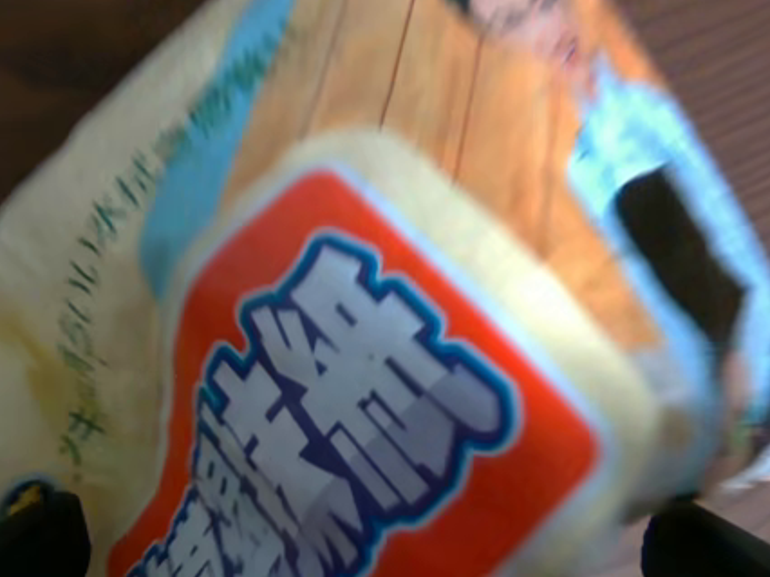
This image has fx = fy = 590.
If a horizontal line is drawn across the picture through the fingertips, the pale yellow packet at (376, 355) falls above it.
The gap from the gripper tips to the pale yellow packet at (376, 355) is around 1.7 inches.
